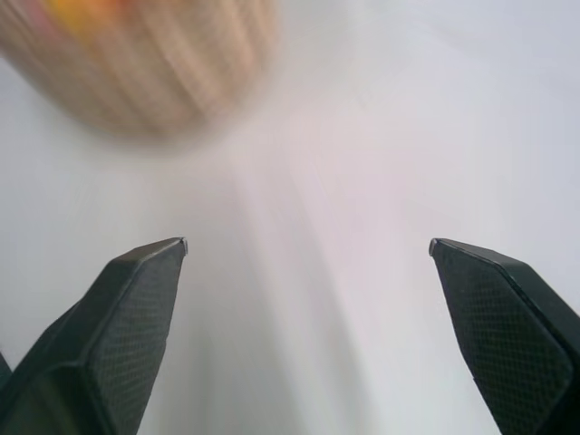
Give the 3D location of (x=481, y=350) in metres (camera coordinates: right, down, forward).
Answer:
(0.042, 0.029, 0.076)

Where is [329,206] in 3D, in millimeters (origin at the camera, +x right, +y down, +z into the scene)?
(28, -7, 225)

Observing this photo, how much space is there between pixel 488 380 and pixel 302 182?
172 mm

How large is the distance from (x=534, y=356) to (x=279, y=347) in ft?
0.51

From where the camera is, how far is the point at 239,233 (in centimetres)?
22.6

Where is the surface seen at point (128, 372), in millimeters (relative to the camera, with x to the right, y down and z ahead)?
(-29, 29, 65)

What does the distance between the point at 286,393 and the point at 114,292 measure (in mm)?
153

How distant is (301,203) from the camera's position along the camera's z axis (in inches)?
8.98

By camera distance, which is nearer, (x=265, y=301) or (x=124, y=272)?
(x=124, y=272)

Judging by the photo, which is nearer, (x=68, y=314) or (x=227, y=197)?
(x=68, y=314)

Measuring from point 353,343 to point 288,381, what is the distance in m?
0.04

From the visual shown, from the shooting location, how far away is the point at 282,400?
7.50 inches

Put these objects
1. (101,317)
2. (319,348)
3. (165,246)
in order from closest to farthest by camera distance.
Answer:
(101,317), (165,246), (319,348)

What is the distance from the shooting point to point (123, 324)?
0.07 m

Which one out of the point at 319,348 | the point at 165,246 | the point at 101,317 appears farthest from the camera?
the point at 319,348

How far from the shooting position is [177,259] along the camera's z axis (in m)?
0.10

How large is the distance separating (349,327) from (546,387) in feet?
0.47

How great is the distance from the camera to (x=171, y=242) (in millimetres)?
97

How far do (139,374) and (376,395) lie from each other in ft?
0.49

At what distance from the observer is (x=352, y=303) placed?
0.20 metres

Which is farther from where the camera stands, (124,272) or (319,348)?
(319,348)

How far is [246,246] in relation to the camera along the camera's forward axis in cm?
22.2

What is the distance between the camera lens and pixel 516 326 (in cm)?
6.5
